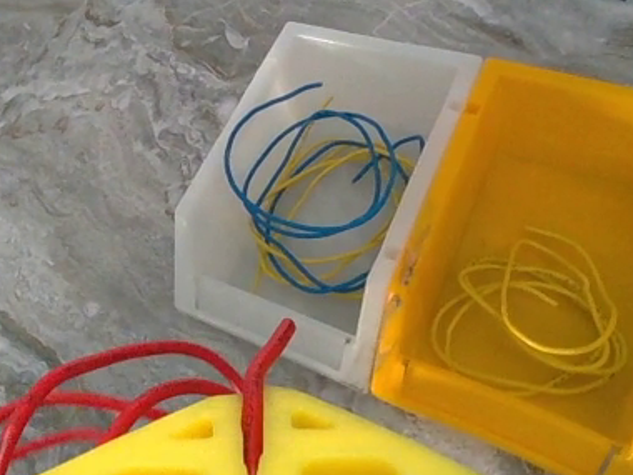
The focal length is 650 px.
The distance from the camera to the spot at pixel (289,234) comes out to 0.366 m.
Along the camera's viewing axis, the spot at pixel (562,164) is 0.390 m out.
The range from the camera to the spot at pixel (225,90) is 0.482 m.
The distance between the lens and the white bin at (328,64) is 0.385 m.
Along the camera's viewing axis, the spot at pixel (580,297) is 0.356 m out.
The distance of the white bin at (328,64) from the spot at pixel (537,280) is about 0.168 m.
